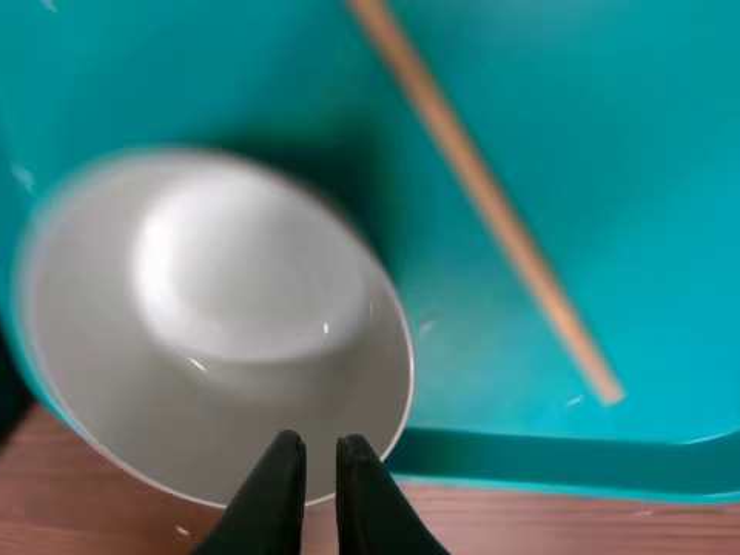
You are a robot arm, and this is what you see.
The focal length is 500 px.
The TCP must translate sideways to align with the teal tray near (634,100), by 8.9 cm to the right.
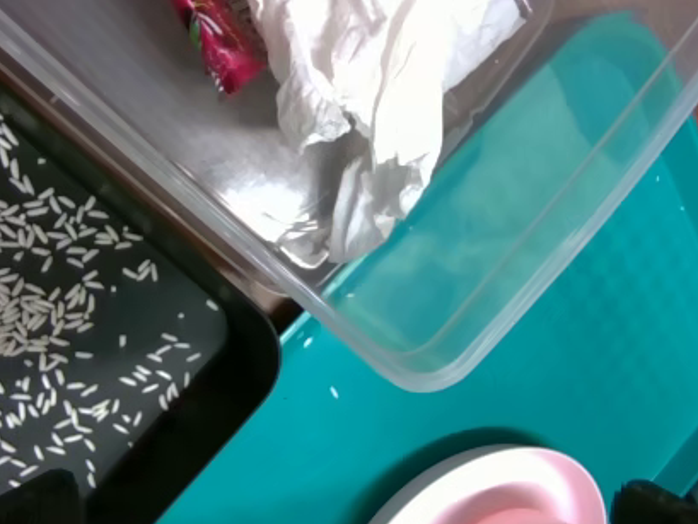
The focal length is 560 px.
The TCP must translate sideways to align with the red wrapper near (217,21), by 3.7 cm to the left.
